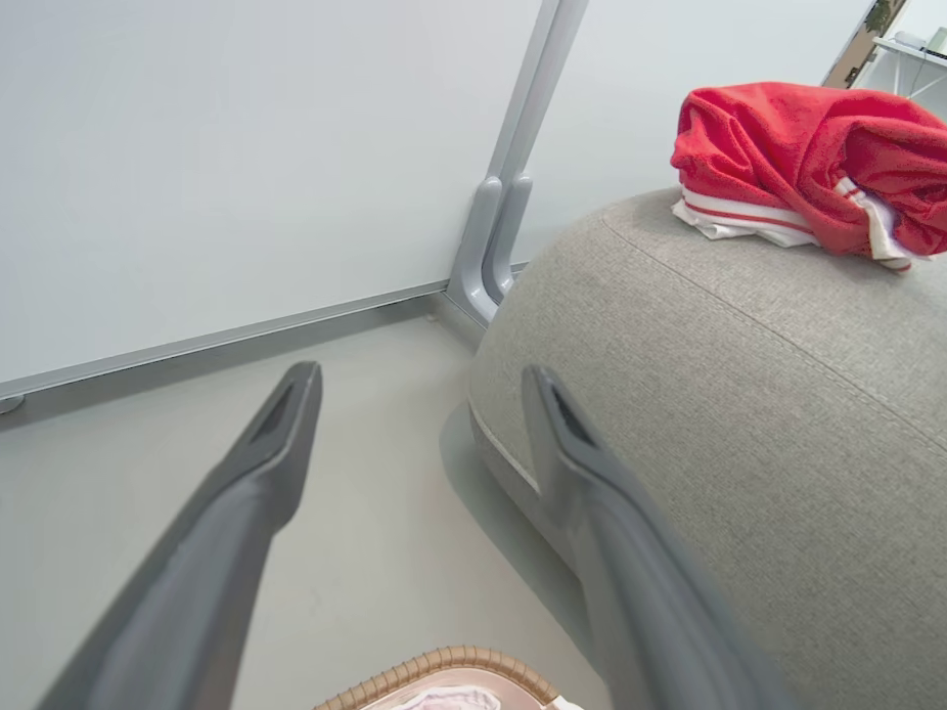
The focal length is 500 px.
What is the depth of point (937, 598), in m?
0.24
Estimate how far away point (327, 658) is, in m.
0.40
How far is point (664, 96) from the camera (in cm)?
77.4
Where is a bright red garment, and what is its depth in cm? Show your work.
Pixel: (776, 141)
Opposite edges: (822, 246), (836, 89)
Size in the image = sqrt((836 - 822)**2 + (246 - 89)**2) = 158 px
Real size ~ 10.0 cm
Depth = focal length * real size / size in the image = 500 * 10.0 / 158 = 31.6 cm
